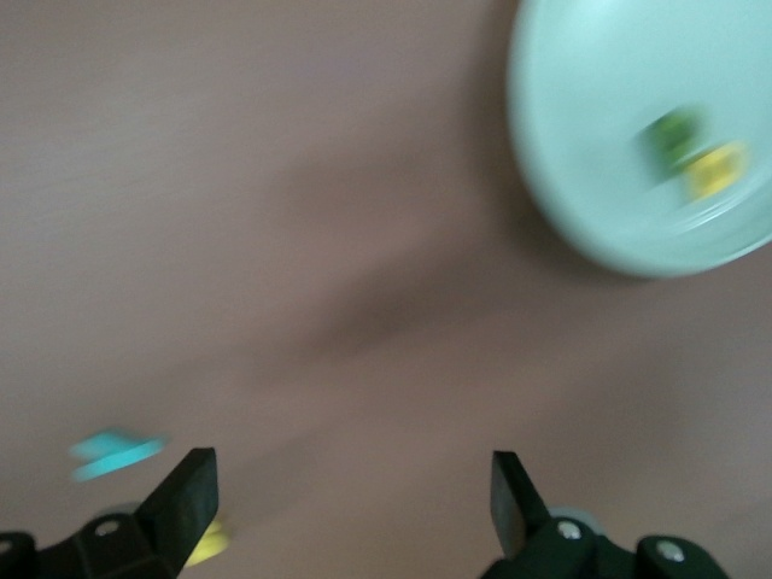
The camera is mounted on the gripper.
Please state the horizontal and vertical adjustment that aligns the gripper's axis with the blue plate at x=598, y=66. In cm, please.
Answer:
right: 11.7 centimetres / up: 16.3 centimetres
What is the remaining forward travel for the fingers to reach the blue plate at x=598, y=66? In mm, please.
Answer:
86 millimetres
